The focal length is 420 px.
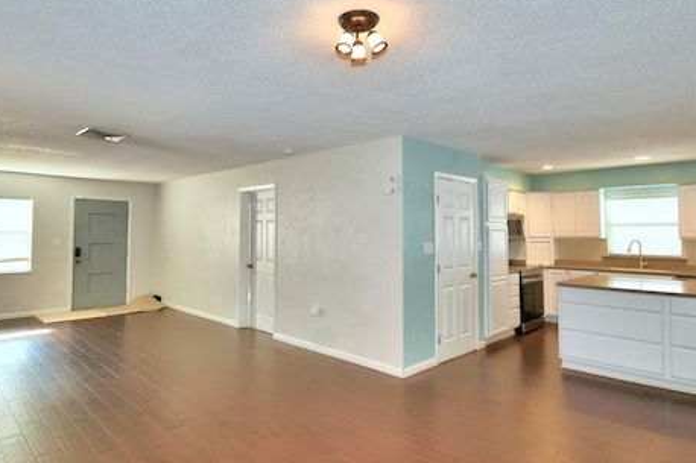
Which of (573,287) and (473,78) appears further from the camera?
(573,287)

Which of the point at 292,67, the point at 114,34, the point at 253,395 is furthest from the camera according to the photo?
the point at 253,395

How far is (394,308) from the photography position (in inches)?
174

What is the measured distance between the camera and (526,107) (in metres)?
3.38

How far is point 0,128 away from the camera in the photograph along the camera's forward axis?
389cm

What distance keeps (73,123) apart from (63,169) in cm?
339

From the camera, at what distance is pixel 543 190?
24.2 feet

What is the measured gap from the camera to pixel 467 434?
3.16 metres

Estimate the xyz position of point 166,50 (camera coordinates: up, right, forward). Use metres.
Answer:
(0.99, -0.99, 2.23)

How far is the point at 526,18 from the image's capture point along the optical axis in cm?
196

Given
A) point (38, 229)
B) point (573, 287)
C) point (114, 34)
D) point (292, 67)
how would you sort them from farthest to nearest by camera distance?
point (38, 229)
point (573, 287)
point (292, 67)
point (114, 34)

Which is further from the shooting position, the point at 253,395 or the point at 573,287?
the point at 573,287

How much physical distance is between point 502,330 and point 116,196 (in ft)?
23.5

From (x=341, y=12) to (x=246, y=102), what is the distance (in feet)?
4.98

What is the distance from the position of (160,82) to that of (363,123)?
1.79 meters

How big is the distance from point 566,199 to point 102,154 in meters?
6.90

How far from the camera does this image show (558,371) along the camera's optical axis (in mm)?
4657

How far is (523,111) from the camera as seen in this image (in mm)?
3498

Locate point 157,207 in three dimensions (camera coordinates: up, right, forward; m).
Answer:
(0.51, -3.90, 8.49)

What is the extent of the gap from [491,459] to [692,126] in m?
3.51

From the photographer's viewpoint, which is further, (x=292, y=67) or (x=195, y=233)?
(x=195, y=233)

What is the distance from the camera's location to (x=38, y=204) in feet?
23.3

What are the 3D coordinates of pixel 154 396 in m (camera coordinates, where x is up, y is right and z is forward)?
(-1.47, -1.73, 3.78)
